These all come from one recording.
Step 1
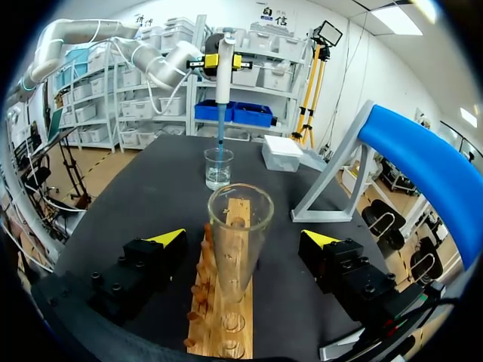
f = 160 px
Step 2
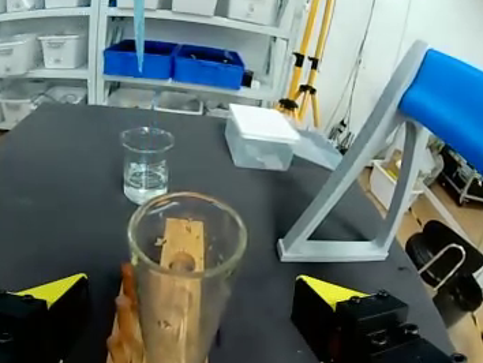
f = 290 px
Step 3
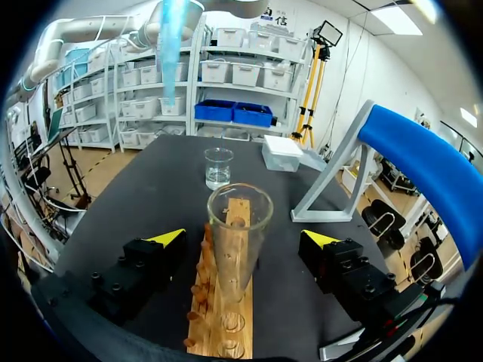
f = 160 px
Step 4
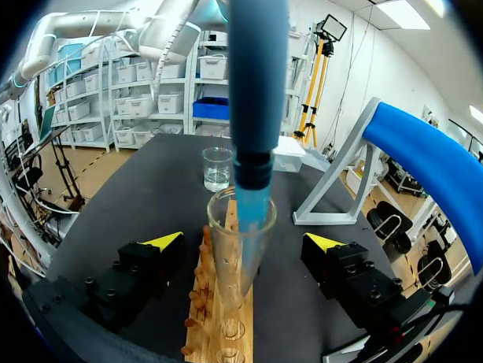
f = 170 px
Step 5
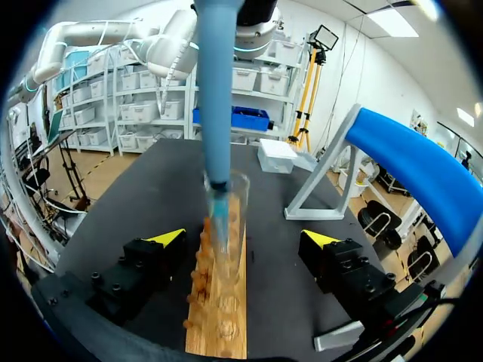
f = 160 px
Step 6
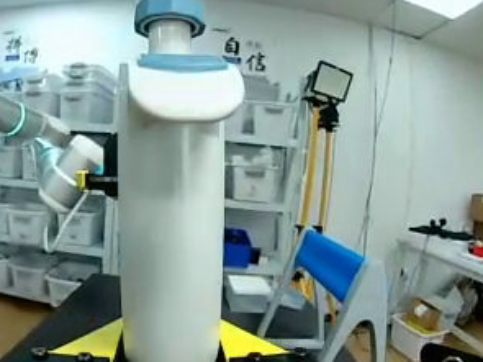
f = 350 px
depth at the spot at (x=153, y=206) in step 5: 0.311 m
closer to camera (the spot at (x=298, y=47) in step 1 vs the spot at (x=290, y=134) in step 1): the spot at (x=298, y=47) in step 1
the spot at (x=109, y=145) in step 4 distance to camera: 2.025 m
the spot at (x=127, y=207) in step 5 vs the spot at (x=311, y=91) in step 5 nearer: the spot at (x=127, y=207) in step 5
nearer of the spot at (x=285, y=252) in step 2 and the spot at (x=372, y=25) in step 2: the spot at (x=285, y=252) in step 2
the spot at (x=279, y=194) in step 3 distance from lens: 0.388 m
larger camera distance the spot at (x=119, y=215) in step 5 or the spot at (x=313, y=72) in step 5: the spot at (x=313, y=72) in step 5
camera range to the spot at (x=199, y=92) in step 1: 1.706 m
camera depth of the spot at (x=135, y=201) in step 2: 0.351 m
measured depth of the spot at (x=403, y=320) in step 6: 2.219 m
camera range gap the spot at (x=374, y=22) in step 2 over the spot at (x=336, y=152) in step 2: 1.502 m
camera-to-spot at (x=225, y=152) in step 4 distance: 0.360 m
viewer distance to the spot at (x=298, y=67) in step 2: 1.547 m
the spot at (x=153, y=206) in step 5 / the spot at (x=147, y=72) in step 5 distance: 1.939 m
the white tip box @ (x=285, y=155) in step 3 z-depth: 0.450 m
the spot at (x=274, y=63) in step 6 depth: 2.772 m
